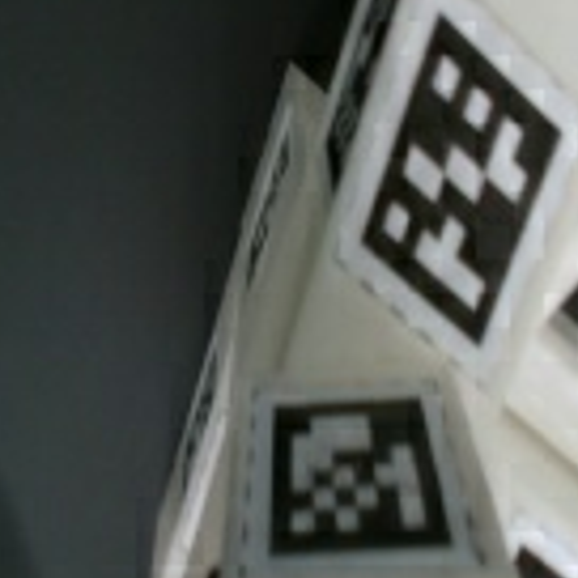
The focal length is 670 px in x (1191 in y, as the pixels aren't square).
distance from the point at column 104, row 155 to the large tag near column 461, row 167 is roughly 120 millimetres
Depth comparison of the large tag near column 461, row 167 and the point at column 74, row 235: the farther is the point at column 74, row 235.
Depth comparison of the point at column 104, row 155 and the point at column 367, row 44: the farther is the point at column 104, row 155.
